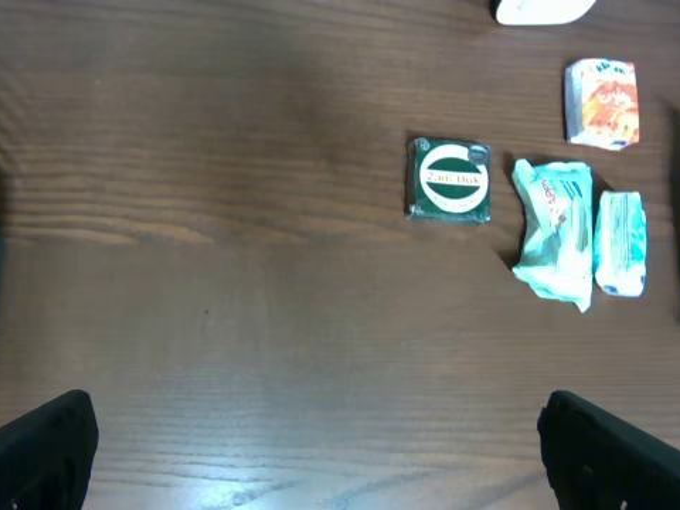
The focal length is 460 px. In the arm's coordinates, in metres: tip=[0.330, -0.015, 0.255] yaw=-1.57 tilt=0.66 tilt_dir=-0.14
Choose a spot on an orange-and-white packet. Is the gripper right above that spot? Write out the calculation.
Orange-and-white packet: at (601, 80)
Spot straight below the gripper: (273, 365)
Gap right in the image ≈ 0.274 m
Gap up in the image ≈ 0.242 m
Image right, in the arm's axes = (cos(yaw), sin(yaw)) = (cos(-1.57), sin(-1.57)) = (0.001, -1.000)
Image up, in the arm's axes = (-sin(yaw), cos(yaw)) = (1.000, 0.001)
Move = gap right * image right + gap up * image up = 0.274 * (0.001, -1.000) + 0.242 * (1.000, 0.001) = (0.242, -0.274) m
Goal = tip + move = (0.330, -0.015) + (0.242, -0.274) = (0.572, -0.289) m
Distance to move = sqrt(0.242^2 + (-0.274)^2) = 0.366 m
Lined up (within 0.02 m)? 0.366 >= 0.02, so no
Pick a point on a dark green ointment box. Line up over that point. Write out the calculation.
Dark green ointment box: at (446, 163)
Spot straight below the gripper: (273, 365)
Gap right in the image ≈ 0.134 m
Gap up in the image ≈ 0.160 m
Image right, in the arm's axes = (cos(yaw), sin(yaw)) = (cos(-1.57), sin(-1.57)) = (0.001, -1.000)
Image up, in the arm's axes = (-sin(yaw), cos(yaw)) = (1.000, 0.001)
Move = gap right * image right + gap up * image up = 0.134 * (0.001, -1.000) + 0.160 * (1.000, 0.001) = (0.160, -0.134) m
Goal = tip + move = (0.330, -0.015) + (0.160, -0.134) = (0.490, -0.149) m
Distance to move = sqrt(0.160^2 + (-0.134)^2) = 0.209 m
Lined up before the move (within 0.02 m)? 0.209 >= 0.02, so no
